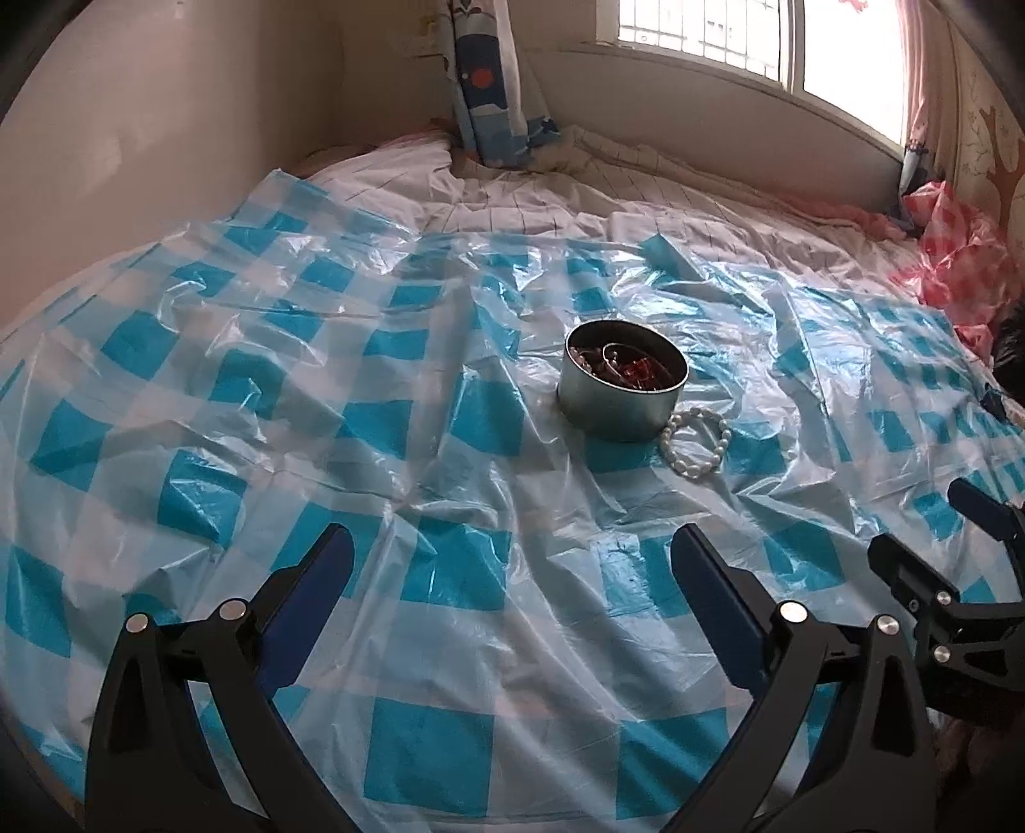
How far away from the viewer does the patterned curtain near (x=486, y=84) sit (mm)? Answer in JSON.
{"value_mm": 676}
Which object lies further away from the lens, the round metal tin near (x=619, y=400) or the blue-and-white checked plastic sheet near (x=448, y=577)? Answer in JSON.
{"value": "round metal tin"}
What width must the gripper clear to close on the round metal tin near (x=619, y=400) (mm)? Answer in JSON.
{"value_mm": 90}
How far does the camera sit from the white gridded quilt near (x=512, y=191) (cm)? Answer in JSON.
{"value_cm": 73.7}
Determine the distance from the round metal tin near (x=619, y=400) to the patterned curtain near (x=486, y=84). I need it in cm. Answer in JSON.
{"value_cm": 87.8}
